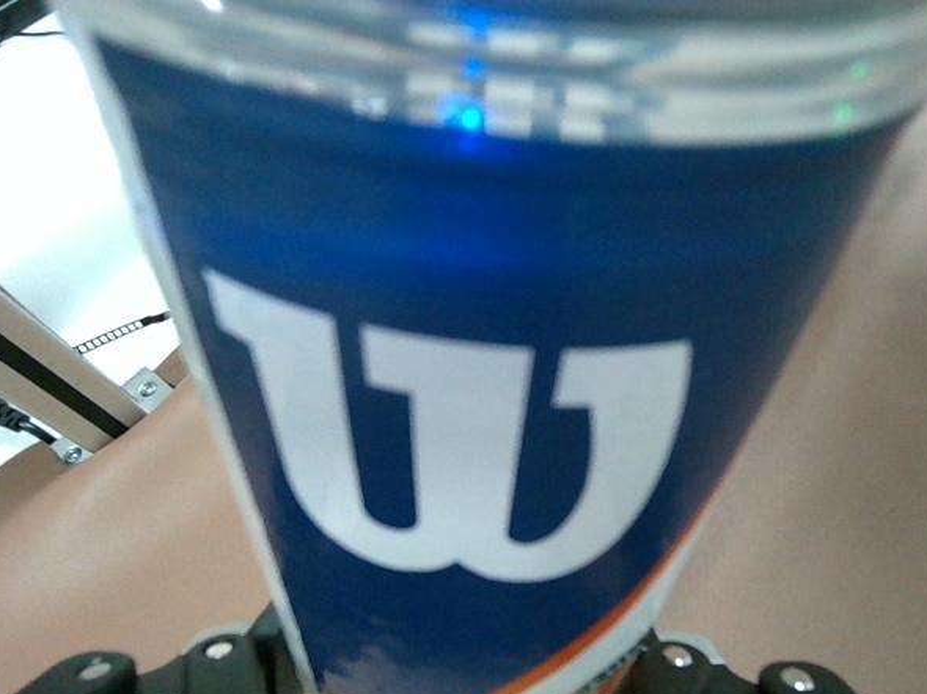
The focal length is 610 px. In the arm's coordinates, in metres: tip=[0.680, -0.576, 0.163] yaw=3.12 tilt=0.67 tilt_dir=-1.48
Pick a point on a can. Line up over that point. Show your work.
Can: pixel (465, 393)
Spot straight below the gripper: (463, 613)
Error right in the image ≈ 0.020 m
Error up in the image ≈ -0.010 m, after correcting for the viewing angle (in raw pixels, the point is above the landing spot)
Image right, in the arm's axes = (cos(yaw), sin(yaw)) = (cos(3.12), sin(3.12)) = (-1.000, 0.022)
Image up, in the arm's axes = (-sin(yaw), cos(yaw)) = (-0.022, -1.000)
Move = error right × image right + error up × image up = 0.020 × (-1.000, 0.022) + (-0.010) × (-0.022, -1.000) = (-0.020, 0.010) m
Target = tip + move = (0.680, -0.576) + (-0.020, 0.010) = (0.660, -0.566) m
Distance to move = √((-0.020)² + 0.010²) = 0.022 m
Lined up to begin with (within 0.02 m)? 0.022 ≥ 0.02, so no
